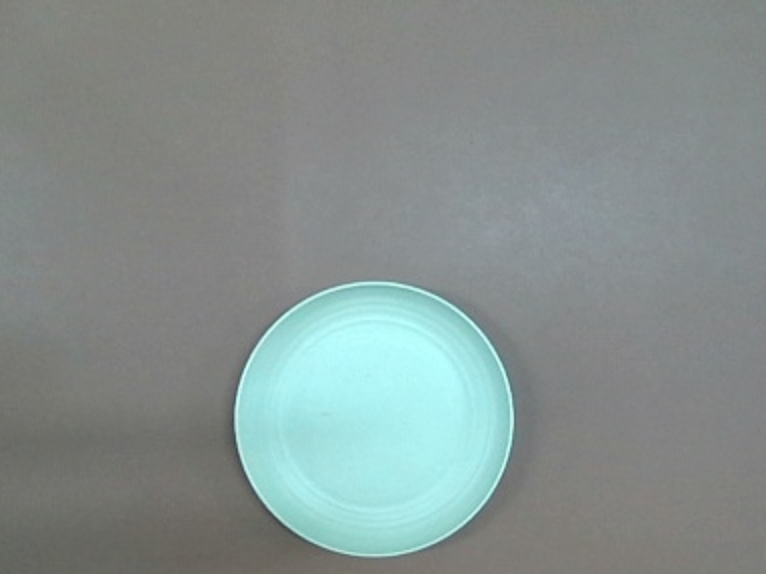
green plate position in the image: 375,419
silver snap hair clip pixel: not in this picture
